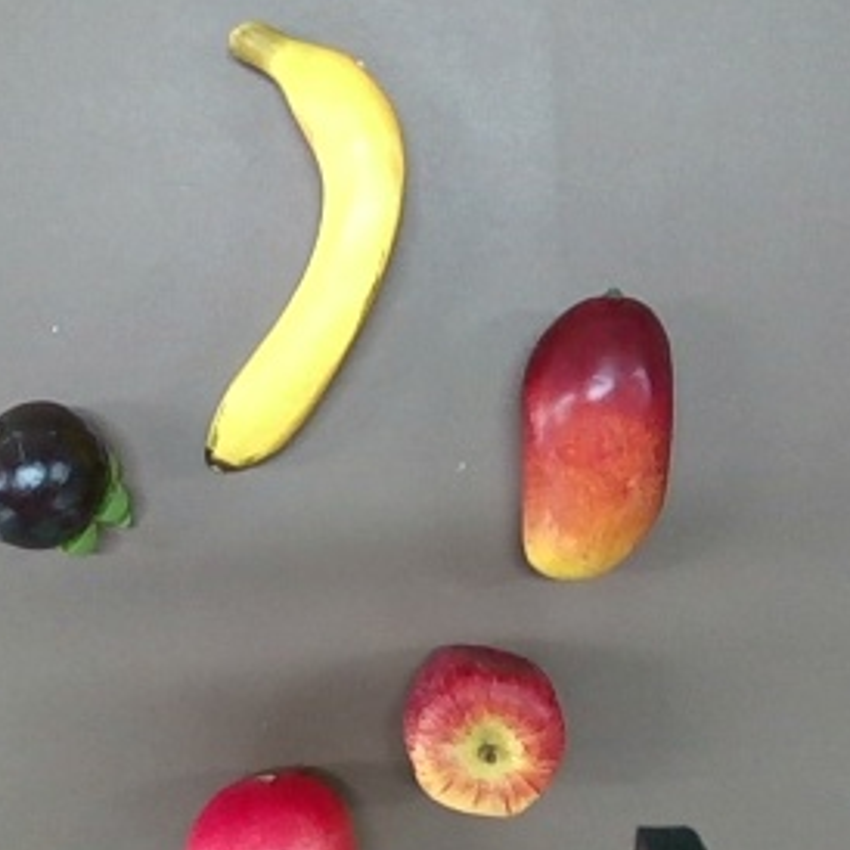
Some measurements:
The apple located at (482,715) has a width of 0.07 m.
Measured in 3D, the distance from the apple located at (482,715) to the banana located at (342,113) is 0.25 m.
